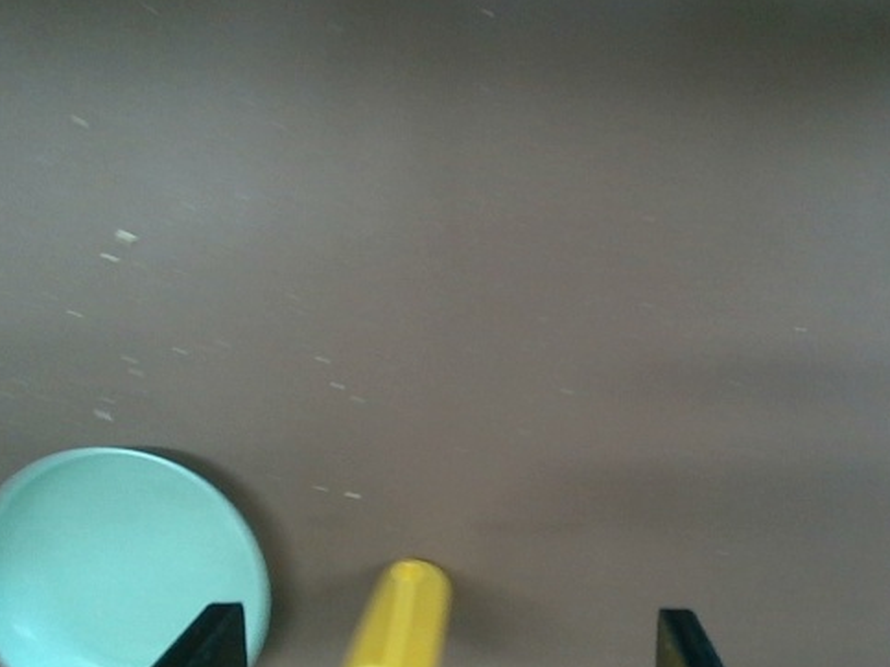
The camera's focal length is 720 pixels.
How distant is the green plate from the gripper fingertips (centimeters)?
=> 43.7 cm
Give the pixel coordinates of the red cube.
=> no red cube visible
